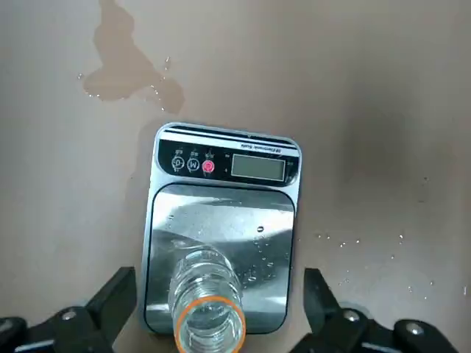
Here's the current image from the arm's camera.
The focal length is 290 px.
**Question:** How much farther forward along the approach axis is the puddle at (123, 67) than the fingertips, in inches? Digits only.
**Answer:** 5.6

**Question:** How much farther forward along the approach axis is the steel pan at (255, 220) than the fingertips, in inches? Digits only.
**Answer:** 4.6

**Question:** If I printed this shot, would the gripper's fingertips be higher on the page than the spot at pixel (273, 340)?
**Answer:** yes

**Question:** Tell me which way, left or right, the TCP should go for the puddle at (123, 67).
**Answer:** left

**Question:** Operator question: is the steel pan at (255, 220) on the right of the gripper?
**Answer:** yes

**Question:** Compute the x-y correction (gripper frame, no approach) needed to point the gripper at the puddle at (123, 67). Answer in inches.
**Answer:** 4.2 left, then 5.7 up

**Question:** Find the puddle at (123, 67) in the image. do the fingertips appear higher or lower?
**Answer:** lower

